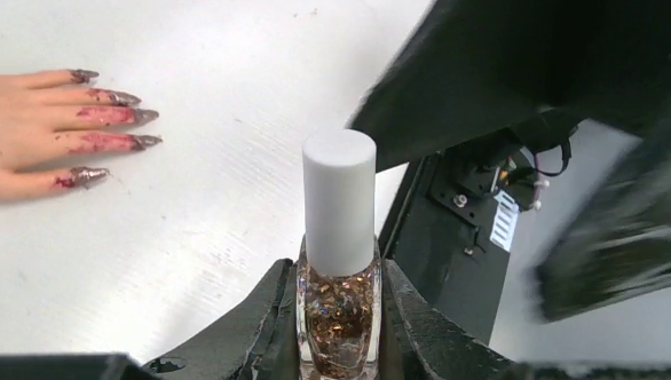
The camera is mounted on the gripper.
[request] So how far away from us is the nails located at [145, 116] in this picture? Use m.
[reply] 0.416 meters
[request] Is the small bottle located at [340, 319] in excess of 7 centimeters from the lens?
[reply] yes
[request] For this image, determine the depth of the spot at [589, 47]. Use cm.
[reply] 14.8 centimeters
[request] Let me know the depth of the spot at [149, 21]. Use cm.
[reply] 46.4 centimeters
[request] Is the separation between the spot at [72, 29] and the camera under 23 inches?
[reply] yes
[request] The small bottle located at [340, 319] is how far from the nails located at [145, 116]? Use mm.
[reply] 351 millimeters
